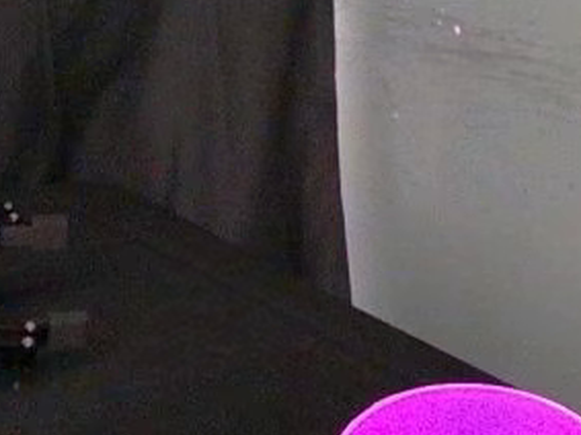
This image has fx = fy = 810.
(1) Depth of pixel <384, 40> from the viewer (cm)? Number only.
Solution: 94.2
(2) Tell me the distance from the viewpoint to pixel <274, 171>. [cm] Number only.
Solution: 96.9
(3) Say the depth of pixel <543, 290>. [cm] Number only.
Solution: 83.9
(4) how far pixel <384, 40> from pixel <495, 429>
[cm] Number only.
Solution: 83.1
(5) Which lies at the greater depth: pixel <216, 368> or pixel <21, 144>?
Solution: pixel <21, 144>
(6) I'd like the distance from the camera to pixel <520, 113>. [cm] Number only.
Solution: 81.3
(7) i need the depth for pixel <495, 429>
[cm] Number only.
Solution: 15.3
